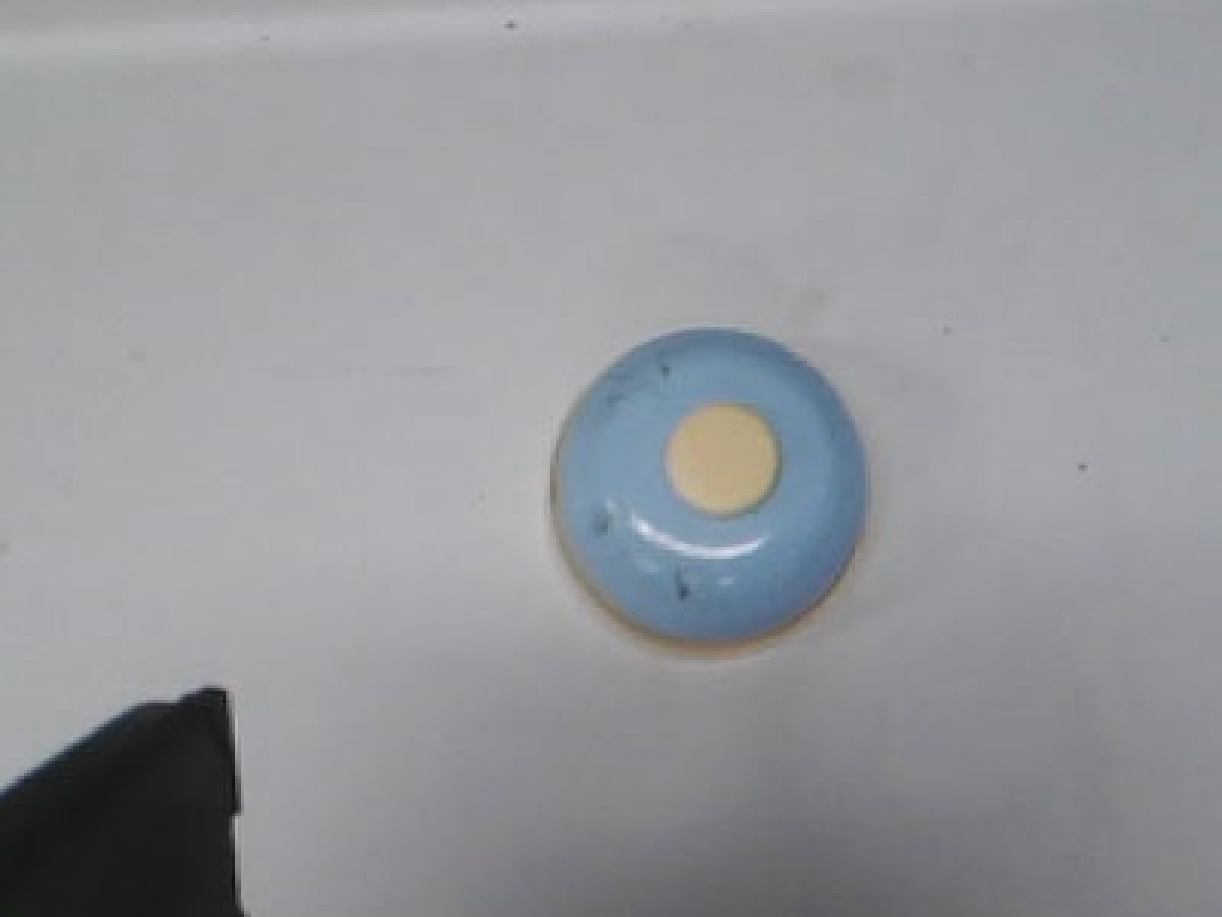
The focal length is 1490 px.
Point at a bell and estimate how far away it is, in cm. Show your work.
Position in the image: (710, 487)
Edges: (710, 331), (710, 649)
Span in pixels = 649 - 331 = 318 px
Real span ~ 6.0 cm
Depth = focal length * real span / span in pixels = 1490 * 6.0 / 318 = 28.1 cm
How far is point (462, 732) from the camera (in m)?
0.291
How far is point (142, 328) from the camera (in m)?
0.302
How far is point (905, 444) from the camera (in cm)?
31.3
